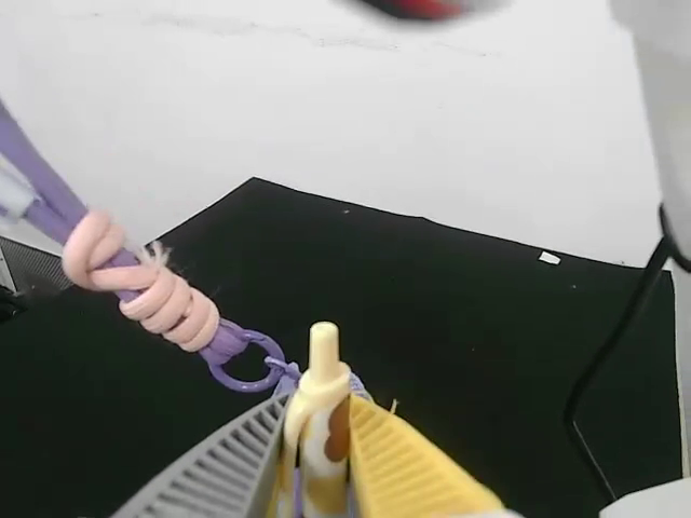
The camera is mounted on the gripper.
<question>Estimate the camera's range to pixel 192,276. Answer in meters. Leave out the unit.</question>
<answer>0.506</answer>
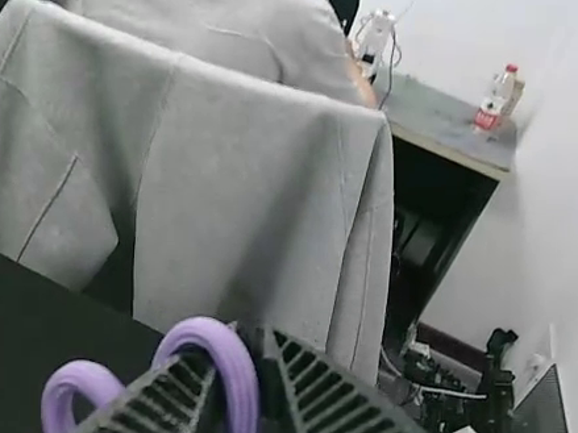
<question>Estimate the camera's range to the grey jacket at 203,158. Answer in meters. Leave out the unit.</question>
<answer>0.694</answer>
